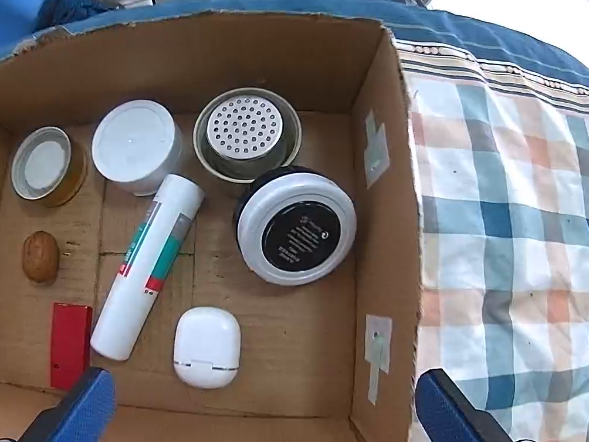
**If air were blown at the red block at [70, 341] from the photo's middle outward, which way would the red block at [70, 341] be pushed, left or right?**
left

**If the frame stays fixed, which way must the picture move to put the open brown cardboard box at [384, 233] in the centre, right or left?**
left

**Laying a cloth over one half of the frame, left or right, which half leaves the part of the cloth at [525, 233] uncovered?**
left

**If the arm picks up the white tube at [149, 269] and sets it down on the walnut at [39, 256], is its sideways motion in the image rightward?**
no

